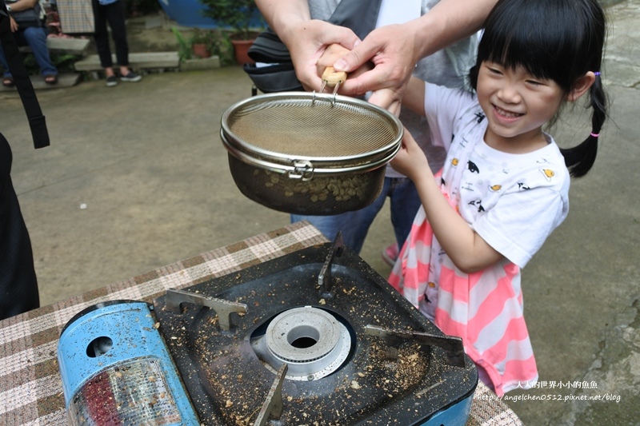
The distance separating pixel (294, 105) and the black bag located at (275, 66) is roughly 28.2 centimetres.
As far as I can tell, pixel (201, 352) is 66.3 centimetres from the camera.
From the viewpoint, the black bag located at (275, 66) is farther than the pink striped dress located at (497, 219) by approximately 15.6 centimetres.
Relative to the camera, pixel (458, 162) sits at a depth of 94.3 centimetres.
The metal sieve located at (310, 151) and the girl's white t-shirt located at (497, 178) differ in depth, and the closer of them is the metal sieve.
From where the picture was taken, pixel (497, 347) is about 90.2 centimetres away.
